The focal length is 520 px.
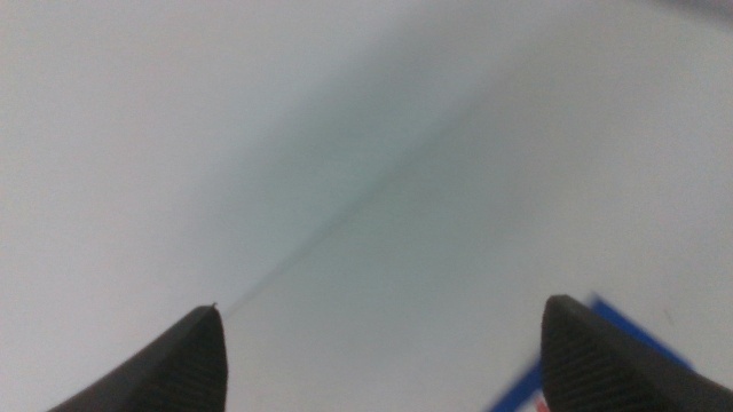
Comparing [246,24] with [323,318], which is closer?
[246,24]

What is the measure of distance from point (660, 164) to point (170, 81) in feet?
1.74

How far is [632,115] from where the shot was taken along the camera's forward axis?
654mm

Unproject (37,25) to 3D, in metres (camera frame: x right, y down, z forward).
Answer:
(-0.225, -0.123, 0.348)

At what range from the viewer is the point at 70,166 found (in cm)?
41.3

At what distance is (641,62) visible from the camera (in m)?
0.70

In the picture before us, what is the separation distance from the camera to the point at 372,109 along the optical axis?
0.59 metres

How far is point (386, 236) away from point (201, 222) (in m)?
0.23

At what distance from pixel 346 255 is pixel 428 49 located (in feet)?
0.87

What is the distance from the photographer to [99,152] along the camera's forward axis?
42.1 centimetres

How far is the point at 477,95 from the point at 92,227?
50.1 cm

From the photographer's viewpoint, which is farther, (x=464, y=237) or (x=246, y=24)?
(x=464, y=237)

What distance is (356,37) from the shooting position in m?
0.52

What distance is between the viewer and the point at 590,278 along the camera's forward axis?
1.783ft

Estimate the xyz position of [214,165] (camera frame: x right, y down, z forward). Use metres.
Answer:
(-0.151, -0.042, 0.497)

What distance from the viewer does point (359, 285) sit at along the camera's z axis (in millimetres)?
616

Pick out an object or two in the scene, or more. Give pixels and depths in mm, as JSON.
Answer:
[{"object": "mat", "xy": [518, 391], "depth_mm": 494}]

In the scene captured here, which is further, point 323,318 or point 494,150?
point 494,150
